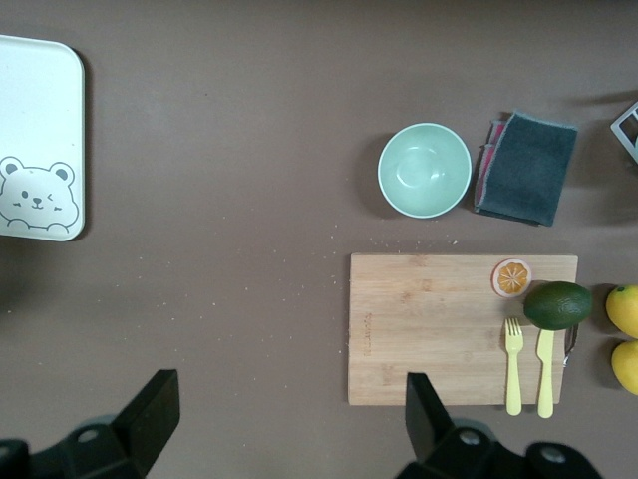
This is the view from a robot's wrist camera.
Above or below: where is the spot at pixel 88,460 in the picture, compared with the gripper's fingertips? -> Below
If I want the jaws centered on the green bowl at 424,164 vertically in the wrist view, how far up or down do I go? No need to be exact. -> 5 inches up
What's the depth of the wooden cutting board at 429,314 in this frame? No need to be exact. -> 22 inches
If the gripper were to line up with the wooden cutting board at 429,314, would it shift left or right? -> Right
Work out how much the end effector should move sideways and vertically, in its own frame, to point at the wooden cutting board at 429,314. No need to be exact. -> 7 inches right / 4 inches down
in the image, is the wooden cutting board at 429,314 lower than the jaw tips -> No
